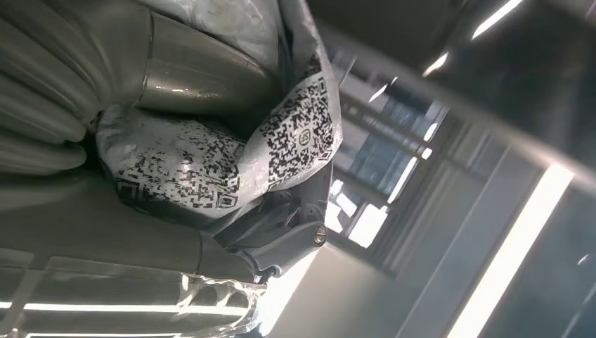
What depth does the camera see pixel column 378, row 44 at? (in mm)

roughly 315 mm

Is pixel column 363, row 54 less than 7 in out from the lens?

no

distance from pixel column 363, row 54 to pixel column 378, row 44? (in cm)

roughly 1.9 cm

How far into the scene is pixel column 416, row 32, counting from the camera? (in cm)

roughly 31.3 cm

